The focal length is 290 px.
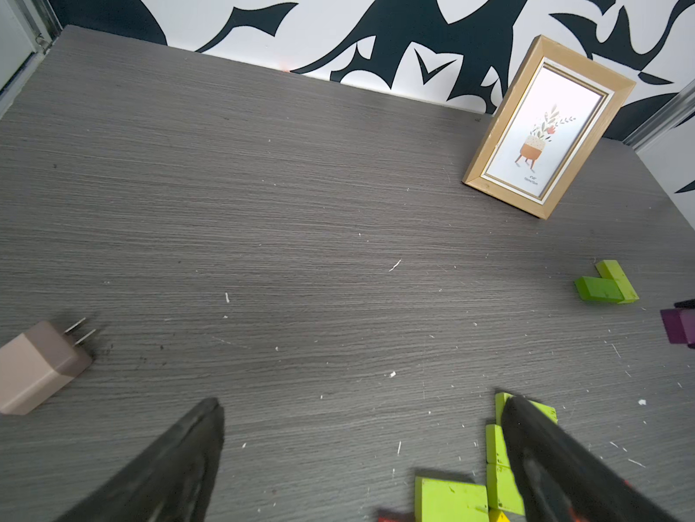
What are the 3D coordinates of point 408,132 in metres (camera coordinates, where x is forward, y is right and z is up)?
(0.478, 0.104, 0.201)

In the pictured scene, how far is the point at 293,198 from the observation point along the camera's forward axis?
0.359 m

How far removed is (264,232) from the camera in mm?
328

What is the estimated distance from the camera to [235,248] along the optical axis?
311mm

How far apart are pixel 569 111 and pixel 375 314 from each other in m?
0.366

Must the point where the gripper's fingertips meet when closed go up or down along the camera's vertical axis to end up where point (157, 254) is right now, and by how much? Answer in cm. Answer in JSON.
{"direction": "up", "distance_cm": 5.3}

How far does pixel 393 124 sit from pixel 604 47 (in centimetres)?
41.2

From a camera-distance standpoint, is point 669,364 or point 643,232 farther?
point 643,232

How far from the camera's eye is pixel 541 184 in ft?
1.360

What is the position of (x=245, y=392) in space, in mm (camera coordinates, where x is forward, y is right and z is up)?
(253, -86, -103)

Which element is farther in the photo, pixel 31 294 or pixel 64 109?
pixel 64 109

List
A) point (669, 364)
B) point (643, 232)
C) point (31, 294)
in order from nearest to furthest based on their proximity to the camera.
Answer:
point (31, 294), point (669, 364), point (643, 232)

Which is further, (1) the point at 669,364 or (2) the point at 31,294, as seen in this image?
(1) the point at 669,364

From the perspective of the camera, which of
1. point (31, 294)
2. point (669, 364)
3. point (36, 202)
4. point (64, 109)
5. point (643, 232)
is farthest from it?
point (643, 232)

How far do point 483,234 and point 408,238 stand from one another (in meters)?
0.118

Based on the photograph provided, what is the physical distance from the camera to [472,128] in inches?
20.90

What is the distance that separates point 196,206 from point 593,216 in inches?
24.09

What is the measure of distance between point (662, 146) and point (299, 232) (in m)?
0.840

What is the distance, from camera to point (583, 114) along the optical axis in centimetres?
37.4

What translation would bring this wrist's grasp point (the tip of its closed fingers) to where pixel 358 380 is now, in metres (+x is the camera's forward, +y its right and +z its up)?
(0.181, 0.007, -0.058)

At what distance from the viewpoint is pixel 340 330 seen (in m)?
0.295

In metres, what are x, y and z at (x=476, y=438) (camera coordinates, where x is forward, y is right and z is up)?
(0.277, 0.123, -0.156)

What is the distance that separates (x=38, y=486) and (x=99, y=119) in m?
0.341

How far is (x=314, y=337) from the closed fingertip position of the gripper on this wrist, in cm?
19.4

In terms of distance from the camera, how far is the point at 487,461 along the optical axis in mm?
267

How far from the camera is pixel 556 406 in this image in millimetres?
310

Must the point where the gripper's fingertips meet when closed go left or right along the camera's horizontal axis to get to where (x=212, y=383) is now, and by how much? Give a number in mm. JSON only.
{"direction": "left", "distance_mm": 116}
